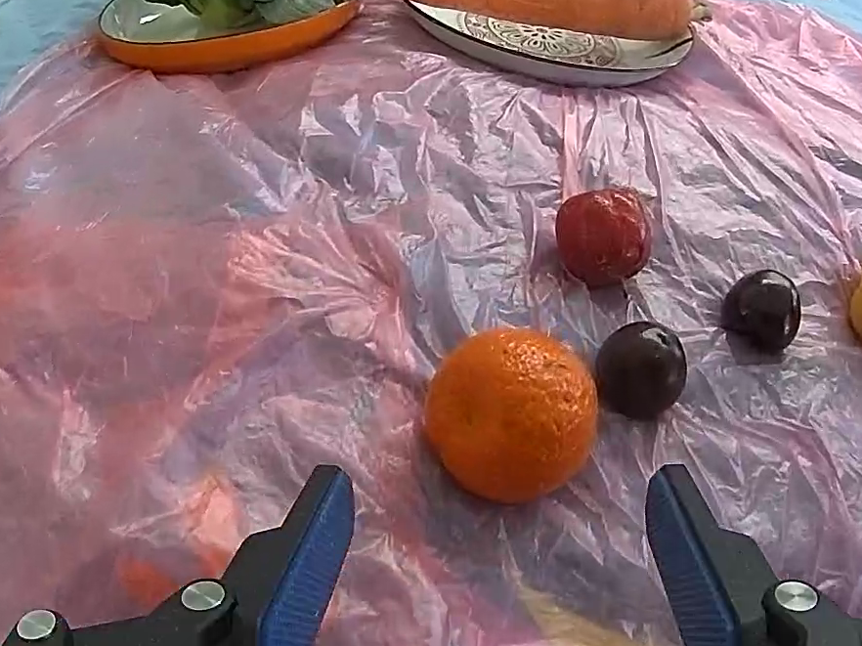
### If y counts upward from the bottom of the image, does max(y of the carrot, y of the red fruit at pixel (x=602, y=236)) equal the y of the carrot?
yes

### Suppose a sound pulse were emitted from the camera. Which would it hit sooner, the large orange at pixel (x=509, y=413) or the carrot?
the large orange

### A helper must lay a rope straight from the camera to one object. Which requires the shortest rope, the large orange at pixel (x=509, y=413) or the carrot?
the large orange

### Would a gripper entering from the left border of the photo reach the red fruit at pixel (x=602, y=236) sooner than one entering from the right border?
no

